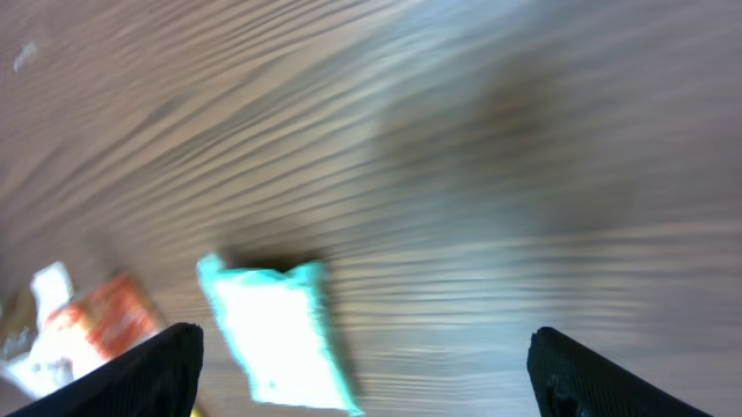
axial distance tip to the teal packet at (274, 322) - 10.4 cm
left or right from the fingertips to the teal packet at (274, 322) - left
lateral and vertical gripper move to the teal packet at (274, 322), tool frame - left by 5.7 cm, down by 8.6 cm
